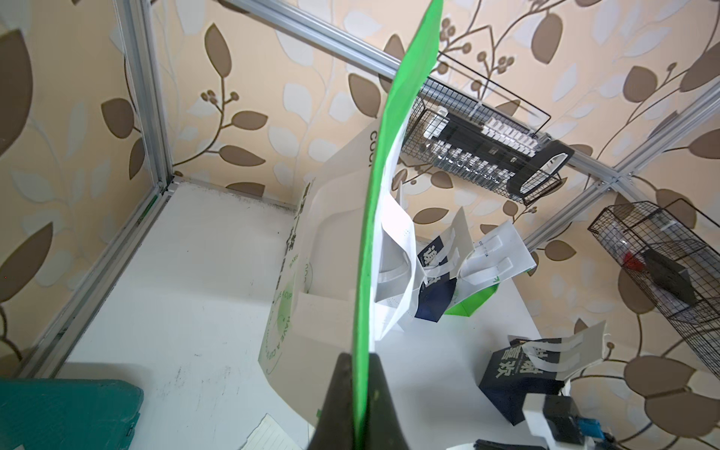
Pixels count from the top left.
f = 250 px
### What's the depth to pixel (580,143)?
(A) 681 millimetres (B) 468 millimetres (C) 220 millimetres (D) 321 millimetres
(A) 681 millimetres

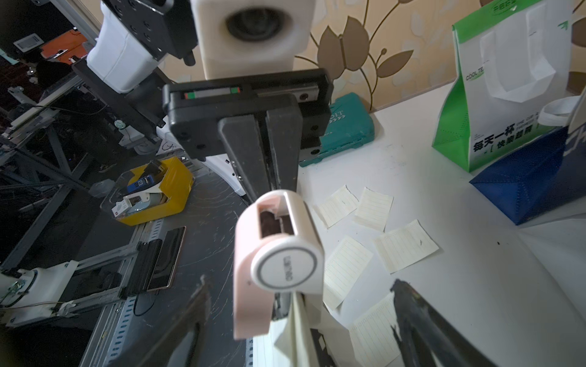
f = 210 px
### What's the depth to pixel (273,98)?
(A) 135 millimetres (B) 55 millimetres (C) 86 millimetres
(A) 135 millimetres

